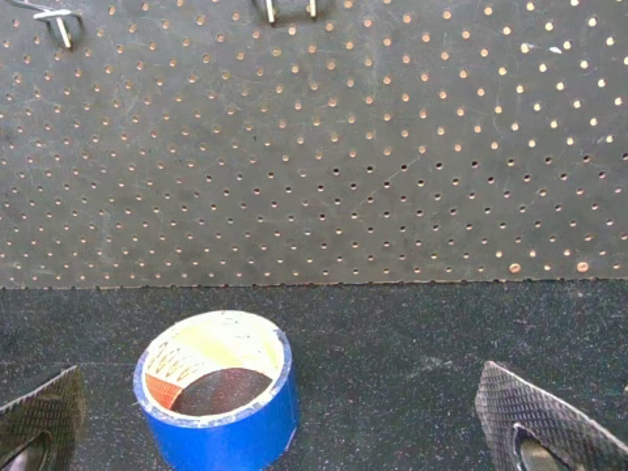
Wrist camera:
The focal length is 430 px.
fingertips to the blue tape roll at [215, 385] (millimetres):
212
